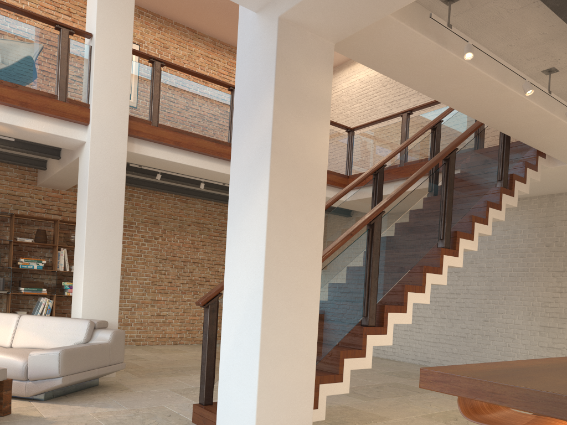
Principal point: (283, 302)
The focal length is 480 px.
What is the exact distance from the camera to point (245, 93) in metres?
3.02

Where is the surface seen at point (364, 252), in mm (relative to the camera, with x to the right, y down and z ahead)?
(674, -419, 4012)

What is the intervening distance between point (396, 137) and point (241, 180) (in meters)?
5.44

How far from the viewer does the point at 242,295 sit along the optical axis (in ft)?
9.74

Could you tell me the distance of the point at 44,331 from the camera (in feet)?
17.4

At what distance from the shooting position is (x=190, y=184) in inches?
318

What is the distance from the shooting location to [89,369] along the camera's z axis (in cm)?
489

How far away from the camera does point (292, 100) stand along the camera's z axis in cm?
286

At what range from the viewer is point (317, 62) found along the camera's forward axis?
9.73 ft

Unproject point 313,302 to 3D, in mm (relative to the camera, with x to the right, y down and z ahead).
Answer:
(190, 3, 3039)

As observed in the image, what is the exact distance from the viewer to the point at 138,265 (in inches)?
364

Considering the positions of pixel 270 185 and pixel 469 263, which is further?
pixel 469 263

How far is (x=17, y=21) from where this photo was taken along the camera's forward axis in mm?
5326

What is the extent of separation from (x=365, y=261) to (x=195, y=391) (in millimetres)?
2580

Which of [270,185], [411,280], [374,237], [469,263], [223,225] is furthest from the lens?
[223,225]

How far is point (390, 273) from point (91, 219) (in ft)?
12.0

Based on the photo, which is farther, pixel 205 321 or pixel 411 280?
pixel 411 280

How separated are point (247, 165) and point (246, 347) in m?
1.12

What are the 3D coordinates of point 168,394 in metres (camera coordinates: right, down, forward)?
(-1.24, 1.00, 5.20)

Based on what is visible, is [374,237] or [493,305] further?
[493,305]

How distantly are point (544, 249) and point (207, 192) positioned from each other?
590 cm

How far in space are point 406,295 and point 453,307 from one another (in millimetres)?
4490

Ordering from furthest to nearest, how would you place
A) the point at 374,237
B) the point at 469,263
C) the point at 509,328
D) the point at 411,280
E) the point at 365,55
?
the point at 469,263 → the point at 509,328 → the point at 411,280 → the point at 374,237 → the point at 365,55
